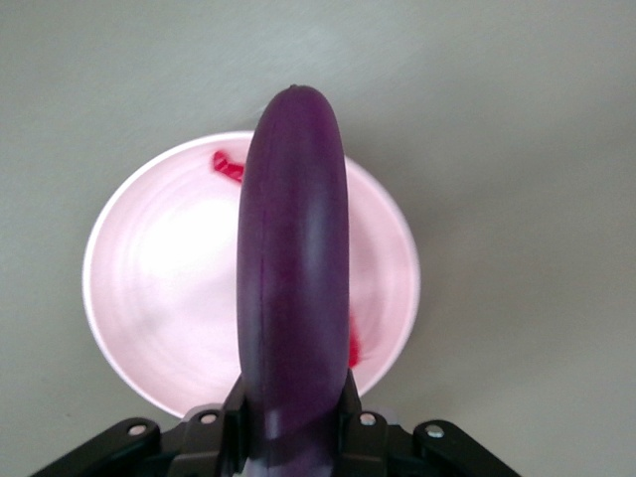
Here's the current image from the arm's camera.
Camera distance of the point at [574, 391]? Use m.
Somewhere near 0.309 m.
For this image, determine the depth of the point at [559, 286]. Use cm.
Roughly 27.8 cm.
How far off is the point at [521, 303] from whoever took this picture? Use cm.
Its depth is about 27.9 cm.
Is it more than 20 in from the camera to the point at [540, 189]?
No.
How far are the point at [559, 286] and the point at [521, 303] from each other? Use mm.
Around 30 mm.
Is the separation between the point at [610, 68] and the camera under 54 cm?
Yes.
